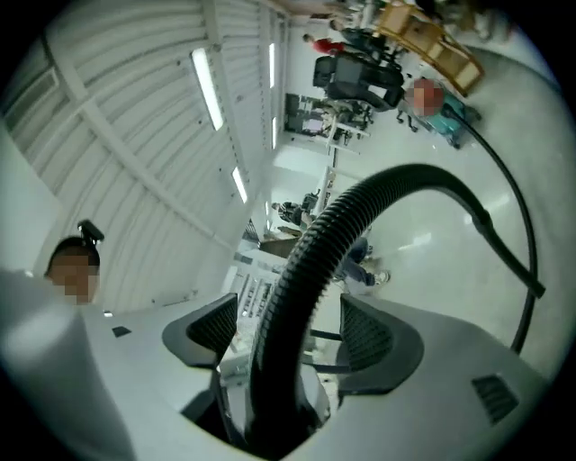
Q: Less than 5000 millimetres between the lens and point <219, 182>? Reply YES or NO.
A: YES
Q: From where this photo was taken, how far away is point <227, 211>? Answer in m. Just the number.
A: 3.696
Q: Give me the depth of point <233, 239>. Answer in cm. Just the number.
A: 461.1
